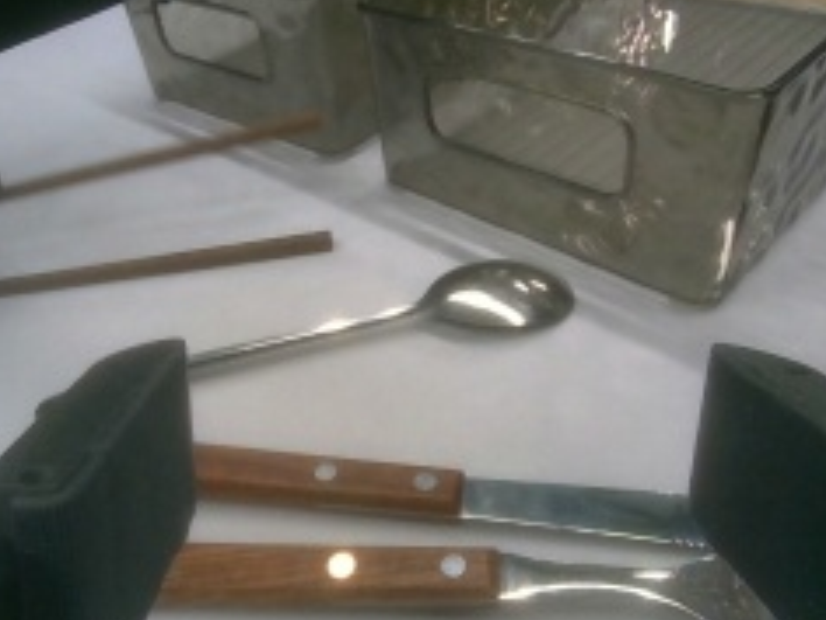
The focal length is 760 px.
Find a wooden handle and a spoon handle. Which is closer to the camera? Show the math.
Wooden handle: at (222, 572), depth ~ 18.7 cm
Spoon handle: at (211, 359), depth ~ 25.9 cm
Comparison: 18.7 < 25.9
Closer to the camera: wooden handle
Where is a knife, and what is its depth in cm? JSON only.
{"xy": [243, 474], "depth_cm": 21.1}
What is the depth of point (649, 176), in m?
0.233
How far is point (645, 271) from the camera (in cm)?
25.5
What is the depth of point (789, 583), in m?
0.084
